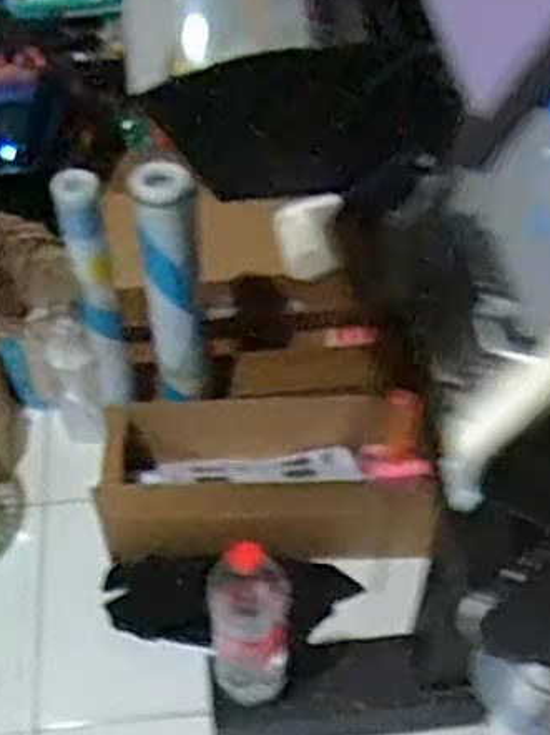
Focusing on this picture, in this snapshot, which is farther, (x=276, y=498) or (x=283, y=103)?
(x=276, y=498)

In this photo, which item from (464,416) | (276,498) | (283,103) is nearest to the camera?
(464,416)

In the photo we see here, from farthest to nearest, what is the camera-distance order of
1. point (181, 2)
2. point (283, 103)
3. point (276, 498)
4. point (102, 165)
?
point (102, 165)
point (276, 498)
point (181, 2)
point (283, 103)

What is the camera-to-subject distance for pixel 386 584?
1448mm

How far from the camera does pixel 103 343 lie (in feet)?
4.561

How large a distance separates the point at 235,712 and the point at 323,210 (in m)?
0.748

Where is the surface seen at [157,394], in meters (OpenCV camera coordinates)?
(-0.173, 0.042, 1.431)

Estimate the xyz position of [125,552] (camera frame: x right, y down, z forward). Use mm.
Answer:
(-221, 274, 1421)

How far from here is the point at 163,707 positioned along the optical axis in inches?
53.15

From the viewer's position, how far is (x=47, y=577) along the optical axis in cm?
146.6

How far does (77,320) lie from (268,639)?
2.051ft

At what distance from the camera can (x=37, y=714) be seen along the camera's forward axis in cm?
134.0

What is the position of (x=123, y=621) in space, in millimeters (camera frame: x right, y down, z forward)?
(-226, 378, 1424)

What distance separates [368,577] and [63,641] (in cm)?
46.5

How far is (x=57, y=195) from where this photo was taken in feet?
3.911

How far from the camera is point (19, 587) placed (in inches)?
57.21

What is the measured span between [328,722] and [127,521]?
0.405 metres

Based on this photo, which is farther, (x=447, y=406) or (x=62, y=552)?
(x=62, y=552)

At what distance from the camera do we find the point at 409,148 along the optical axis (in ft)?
2.521

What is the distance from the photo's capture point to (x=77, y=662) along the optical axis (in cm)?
137.2

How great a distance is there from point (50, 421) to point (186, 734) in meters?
0.602

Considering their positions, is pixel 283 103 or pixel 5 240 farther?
pixel 5 240

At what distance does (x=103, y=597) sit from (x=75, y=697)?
0.499 feet
